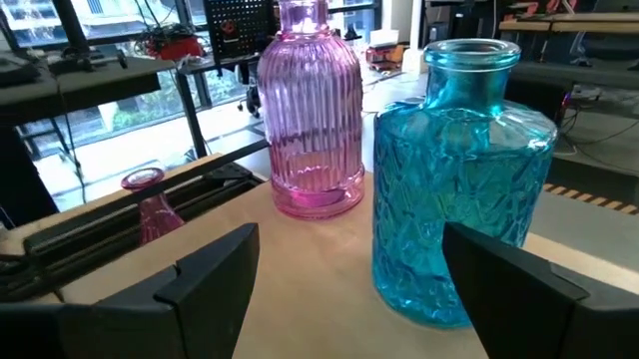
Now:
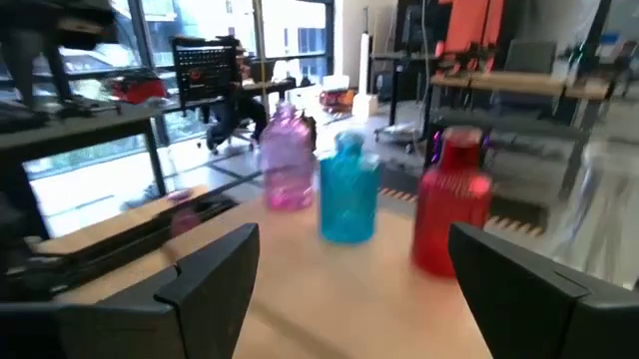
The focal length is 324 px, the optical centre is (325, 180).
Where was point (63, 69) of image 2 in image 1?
[73, 18]
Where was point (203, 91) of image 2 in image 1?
[238, 46]
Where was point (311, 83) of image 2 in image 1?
[356, 35]
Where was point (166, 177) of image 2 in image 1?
[206, 141]
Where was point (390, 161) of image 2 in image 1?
hidden
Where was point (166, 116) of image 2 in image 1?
[205, 77]
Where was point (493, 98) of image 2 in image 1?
[575, 46]
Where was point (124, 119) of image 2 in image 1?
[127, 73]
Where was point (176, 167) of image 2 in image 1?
[216, 130]
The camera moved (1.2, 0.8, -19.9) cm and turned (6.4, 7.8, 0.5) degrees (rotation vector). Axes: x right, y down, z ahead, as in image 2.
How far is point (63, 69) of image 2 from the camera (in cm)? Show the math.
In image 1: (73, 18)
Lens distortion: small
Without the rotation = (73, 18) rotated by (-6.4, -7.8, -0.5) degrees = (8, 47)
Disparity in x = 8 − 63 = -55 px
Pixels from centre = 8 − 325 = -317 px
Depth = (focal length × move right − pixels from centre × move ahead) / disparity = (324 × 1.2 − (-317) × (-19.9)) / (-55) = (388.8 − 6308.3) / (-55) = -5919.5 / (-55) = 107.6 cm
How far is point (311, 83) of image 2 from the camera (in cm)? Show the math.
In image 1: (356, 35)
Lens distortion: small
Without the rotation = (356, 35) rotated by (-6.4, -7.8, -0.5) degrees = (310, 77)
Disparity in y = 77 − 83 = -6 px, too small to triangulate
Depth by eye ≈ 323.3 cm
